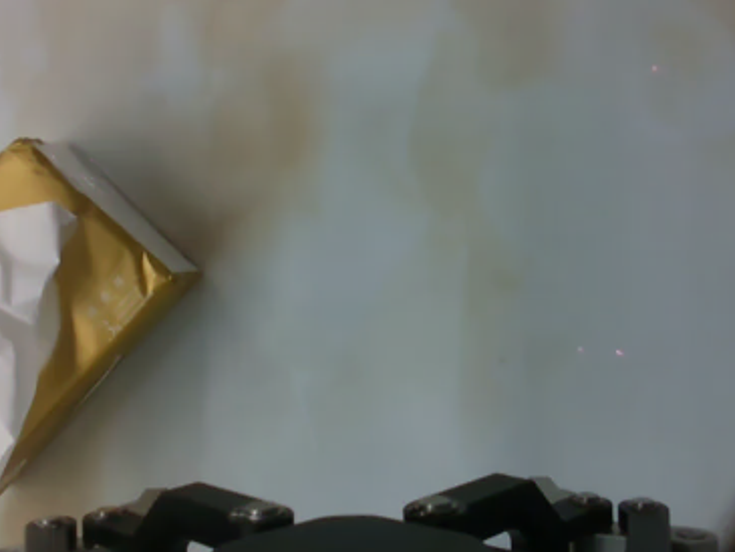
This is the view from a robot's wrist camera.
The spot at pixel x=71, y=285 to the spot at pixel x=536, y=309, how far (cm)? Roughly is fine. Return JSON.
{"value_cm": 21}
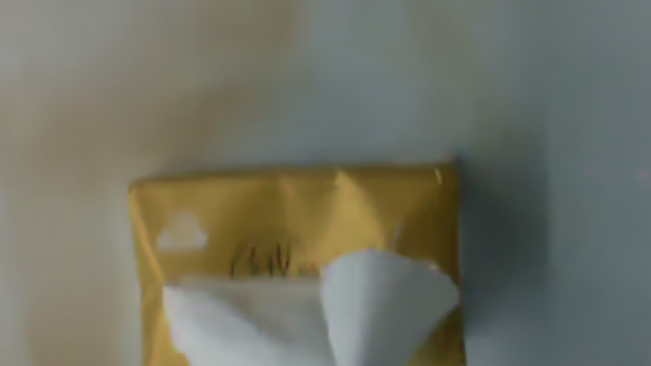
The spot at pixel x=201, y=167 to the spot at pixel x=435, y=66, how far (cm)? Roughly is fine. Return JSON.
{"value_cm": 11}
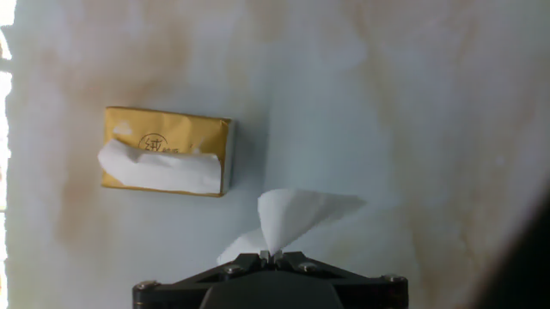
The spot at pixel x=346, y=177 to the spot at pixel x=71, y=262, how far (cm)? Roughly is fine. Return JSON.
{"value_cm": 35}
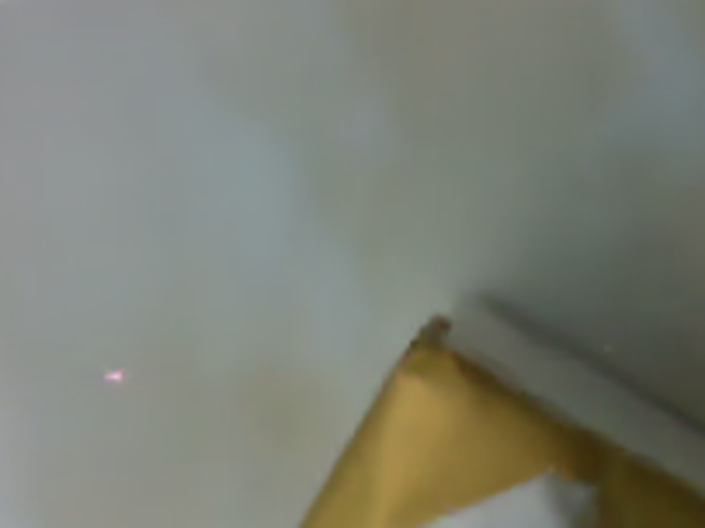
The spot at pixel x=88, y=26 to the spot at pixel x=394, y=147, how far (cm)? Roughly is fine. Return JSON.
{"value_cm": 7}
